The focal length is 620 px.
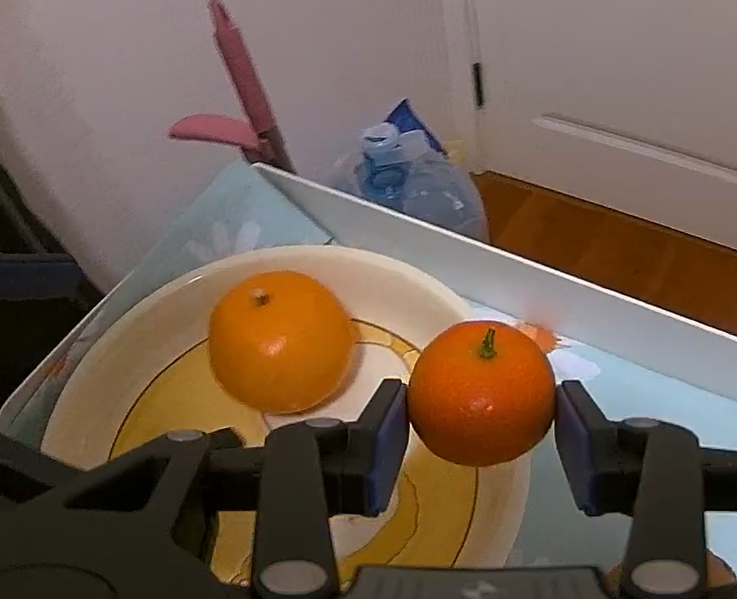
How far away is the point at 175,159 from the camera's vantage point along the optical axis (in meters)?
0.852

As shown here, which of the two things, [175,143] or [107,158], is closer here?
[107,158]

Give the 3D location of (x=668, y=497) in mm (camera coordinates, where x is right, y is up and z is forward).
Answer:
(37, -26, 71)

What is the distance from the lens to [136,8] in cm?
69.6

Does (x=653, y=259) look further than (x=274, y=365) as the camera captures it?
Yes

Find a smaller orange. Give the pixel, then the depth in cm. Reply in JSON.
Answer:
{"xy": [482, 392], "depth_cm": 13.2}

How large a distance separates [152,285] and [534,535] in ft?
0.665

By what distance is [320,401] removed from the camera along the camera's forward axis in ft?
0.826

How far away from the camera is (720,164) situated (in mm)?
1063

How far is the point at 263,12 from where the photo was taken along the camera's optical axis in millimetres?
861

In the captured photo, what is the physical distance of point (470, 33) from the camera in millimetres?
1215

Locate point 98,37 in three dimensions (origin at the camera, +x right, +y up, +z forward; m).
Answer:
(-0.339, 0.303, 0.671)

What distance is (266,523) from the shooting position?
7.3 centimetres

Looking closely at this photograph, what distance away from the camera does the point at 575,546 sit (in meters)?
0.211

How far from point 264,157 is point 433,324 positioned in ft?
0.998

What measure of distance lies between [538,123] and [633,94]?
0.245 meters

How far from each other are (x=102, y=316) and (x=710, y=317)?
115.6 centimetres

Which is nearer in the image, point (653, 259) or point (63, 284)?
point (63, 284)
